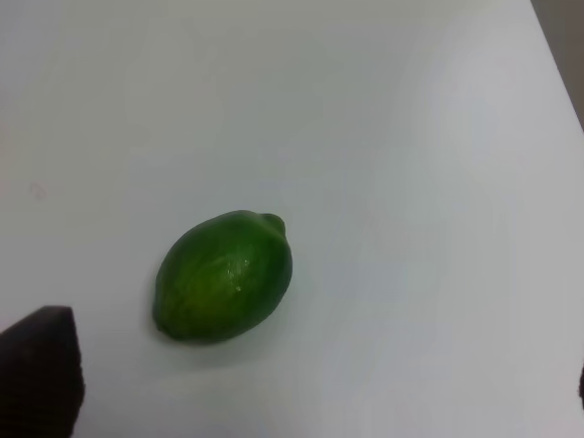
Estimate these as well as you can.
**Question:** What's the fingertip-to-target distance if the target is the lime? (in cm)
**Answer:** About 22.2 centimetres

